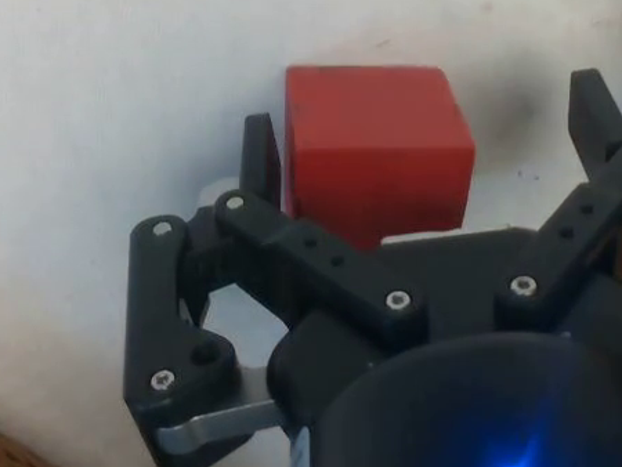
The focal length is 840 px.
Query: Judging by depth only, is the red cube at x=379, y=149 nearer to the viewer than the spot at x=73, y=307? True or false?
Result: True
Query: Is the spot at x=293, y=97 more in the foreground than the spot at x=114, y=434? True or false?
Result: True
Query: does the spot at x=470, y=87 sit further than 20 centimetres away from the lens
True or false?
Result: True
Query: Range to the spot at x=531, y=33?
Result: 26.1 centimetres
Query: Tell me how far it is between the red cube at x=379, y=149 and the spot at x=114, y=434.
Result: 19.9 centimetres
